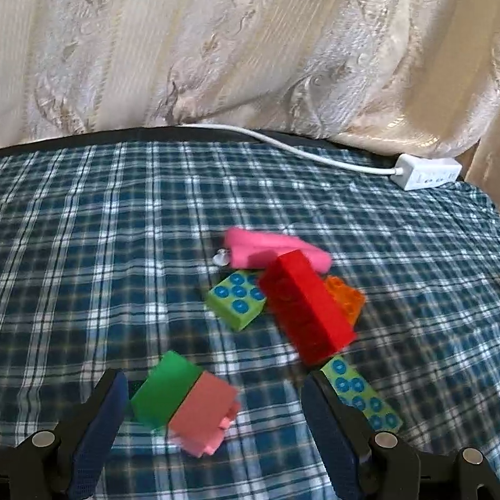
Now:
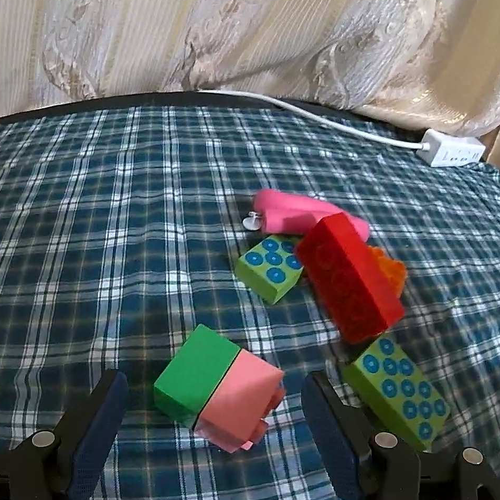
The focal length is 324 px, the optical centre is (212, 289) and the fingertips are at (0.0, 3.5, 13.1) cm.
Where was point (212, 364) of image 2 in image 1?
[179, 384]
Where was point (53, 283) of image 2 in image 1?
[49, 313]
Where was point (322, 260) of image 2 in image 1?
[282, 292]
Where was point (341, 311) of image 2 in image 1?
[299, 337]
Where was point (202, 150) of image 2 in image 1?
[181, 187]
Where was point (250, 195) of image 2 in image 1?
[223, 231]
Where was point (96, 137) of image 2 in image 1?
[85, 174]
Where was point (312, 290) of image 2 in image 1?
[275, 318]
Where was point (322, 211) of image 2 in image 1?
[284, 247]
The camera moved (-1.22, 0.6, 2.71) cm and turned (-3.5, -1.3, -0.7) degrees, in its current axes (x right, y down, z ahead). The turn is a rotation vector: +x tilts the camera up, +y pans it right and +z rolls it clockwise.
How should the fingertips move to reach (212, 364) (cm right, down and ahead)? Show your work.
In image 1: (179, 384)
Lens distortion: small
With the camera's turn undone = (179, 384) rotated by (3.5, 1.3, 0.7) degrees = (186, 362)
Disparity in x = 186 - 212 = -26 px
Pixels from centre = 186 - 212 = -26 px
Depth = (focal length × move right - pixels from centre × move ahead) / disparity = (324 × (-1.22) - (-26) × 2.71) / (-26) = (-395.28 - (-70.46)) / (-26) = -324.82 / (-26) = 12.5 cm
Right of the camera = (x - centre x) × depth / focal length = (212 - 212) × 12.5 / 324 = 0.0 cm
Down from the camera = (y - centre y) × depth / focal length = (364 - 289) × 12.5 / 324 = 2.9 cm
From the fingertips = (right, down, depth) - fingertips = (0.0, 2.9, 12.5) - (0.0, 3.5, 13.1) = (0.0, -0.6, -0.6) cm
Would closing now pinch that exact spot? yes
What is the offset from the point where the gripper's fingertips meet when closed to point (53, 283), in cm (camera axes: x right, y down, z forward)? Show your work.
In image 1: (49, 313)
Lens distortion: too large to triangulate
Depth by eye ≈ 16.8 cm
Right of the camera ≈ -9.0 cm
Down from the camera ≈ -0.3 cm
From the fingertips = (right, down, depth) - fingertips = (-9.0, -0.3, 16.8) - (0.0, 3.5, 13.1) = (-9.0, -3.8, 3.7) cm
Would closing now pinch that exact spot? no
